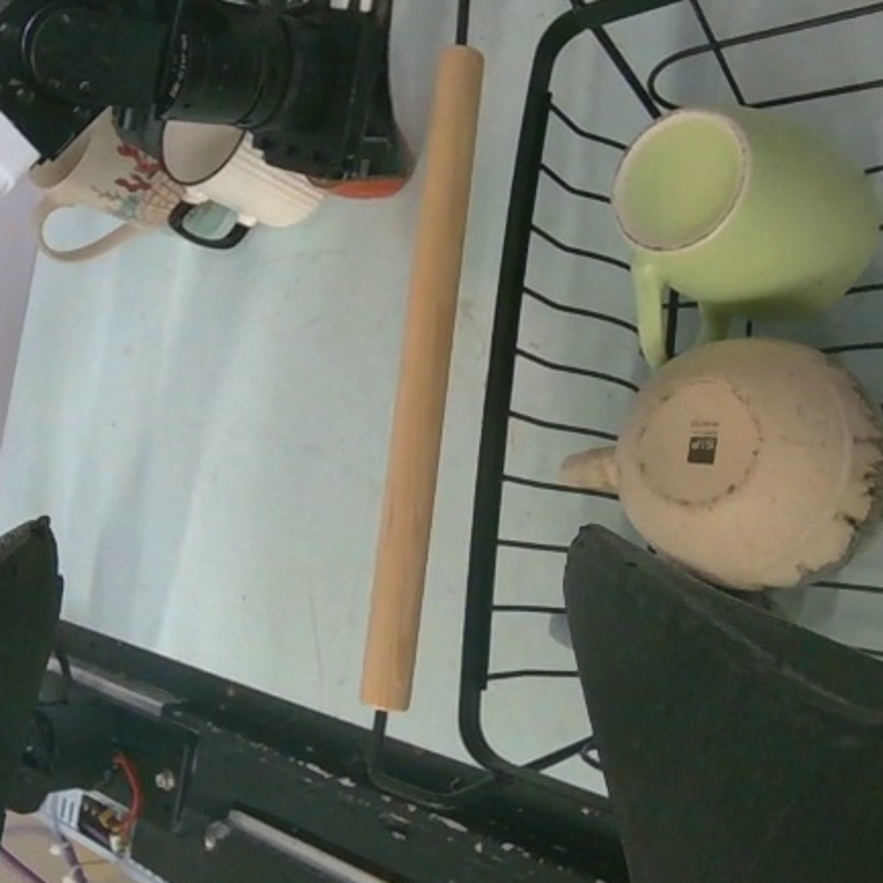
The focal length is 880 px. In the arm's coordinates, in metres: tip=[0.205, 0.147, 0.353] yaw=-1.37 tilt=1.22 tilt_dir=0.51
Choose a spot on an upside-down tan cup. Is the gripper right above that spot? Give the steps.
Upside-down tan cup: at (753, 461)
Going straight down, the gripper lands at: (783, 600)
Offset right in the picture ≈ 0.021 m (measured parallel to the ground, though from here the point appears left of the landing spot)
Offset up in the picture ≈ 0.045 m
Picture right, in the arm's axes = (cos(yaw), sin(yaw)) = (cos(-1.37), sin(-1.37)) = (0.199, -0.980)
Picture up, in the arm's axes = (-sin(yaw), cos(yaw)) = (0.980, 0.199)
Move = offset right × picture right + offset up × picture up = 0.021 × (0.199, -0.980) + 0.045 × (0.980, 0.199) = (0.048, -0.012) m
Target = tip + move = (0.205, 0.147) + (0.048, -0.012) = (0.253, 0.135) m
Length of the move = √(0.048² + (-0.012)²) = 0.049 m
Lined up (within 0.02 m)? 0.049 ≥ 0.02, so no
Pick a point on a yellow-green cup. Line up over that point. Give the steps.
Yellow-green cup: at (753, 206)
Going straight down, the gripper lands at: (783, 600)
Offset right in the picture ≈ 0.032 m (measured parallel to the ground, though from here the point appears left of the landing spot)
Offset up in the picture ≈ 0.138 m
Picture right, in the arm's axes = (cos(yaw), sin(yaw)) = (cos(-1.37), sin(-1.37)) = (0.199, -0.980)
Picture up, in the arm's axes = (-sin(yaw), cos(yaw)) = (0.980, 0.199)
Move = offset right × picture right + offset up × picture up = 0.032 × (0.199, -0.980) + 0.138 × (0.980, 0.199) = (0.142, -0.004) m
Target = tip + move = (0.205, 0.147) + (0.142, -0.004) = (0.347, 0.143) m
Length of the move = √(0.142² + (-0.004)²) = 0.142 m
Lined up before moving (within 0.02 m)? 0.142 ≥ 0.02, so no
